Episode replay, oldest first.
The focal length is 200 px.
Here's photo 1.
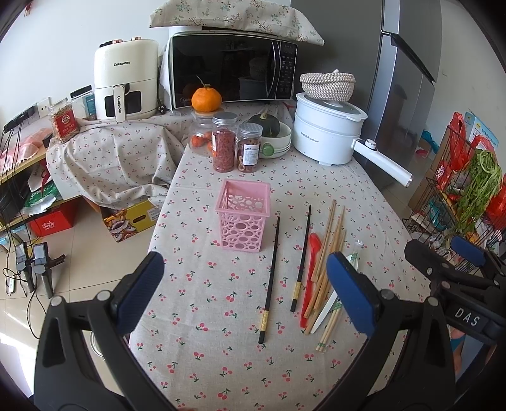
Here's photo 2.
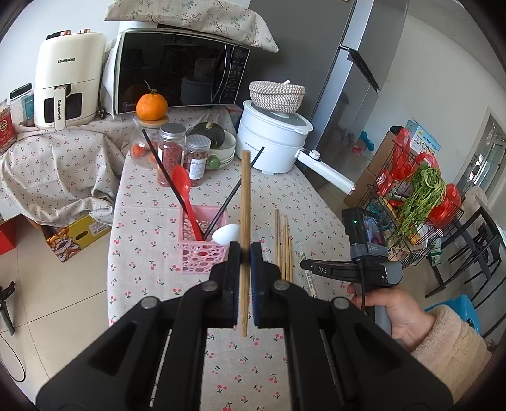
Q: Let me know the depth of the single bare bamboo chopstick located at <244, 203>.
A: about 14.0cm
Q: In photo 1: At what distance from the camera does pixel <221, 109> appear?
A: about 51.6cm
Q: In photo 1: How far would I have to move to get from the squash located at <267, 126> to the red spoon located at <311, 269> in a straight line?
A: about 39.3cm
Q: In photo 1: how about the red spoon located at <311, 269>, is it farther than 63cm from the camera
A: no
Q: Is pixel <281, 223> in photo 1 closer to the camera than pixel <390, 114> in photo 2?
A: yes
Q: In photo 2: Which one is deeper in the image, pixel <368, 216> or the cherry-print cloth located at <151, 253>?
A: the cherry-print cloth located at <151, 253>
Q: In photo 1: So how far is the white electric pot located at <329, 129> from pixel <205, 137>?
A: about 34.5cm
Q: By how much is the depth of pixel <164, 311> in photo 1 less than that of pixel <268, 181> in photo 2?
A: 35.6cm
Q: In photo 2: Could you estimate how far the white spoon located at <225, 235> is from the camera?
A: about 23.2cm
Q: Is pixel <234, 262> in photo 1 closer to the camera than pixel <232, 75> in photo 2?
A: yes
